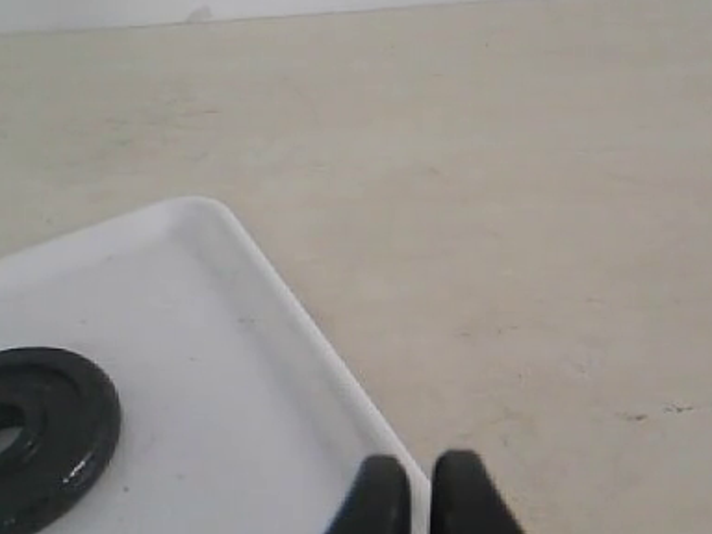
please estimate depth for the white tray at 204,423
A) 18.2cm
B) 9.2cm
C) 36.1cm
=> C
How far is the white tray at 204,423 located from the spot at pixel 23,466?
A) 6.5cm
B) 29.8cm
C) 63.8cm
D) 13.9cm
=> A
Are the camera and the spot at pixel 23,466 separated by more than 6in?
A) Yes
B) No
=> A
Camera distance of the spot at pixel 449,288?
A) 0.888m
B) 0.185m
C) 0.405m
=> C
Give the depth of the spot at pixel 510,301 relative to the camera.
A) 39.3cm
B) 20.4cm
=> A
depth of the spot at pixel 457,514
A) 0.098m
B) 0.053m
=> A
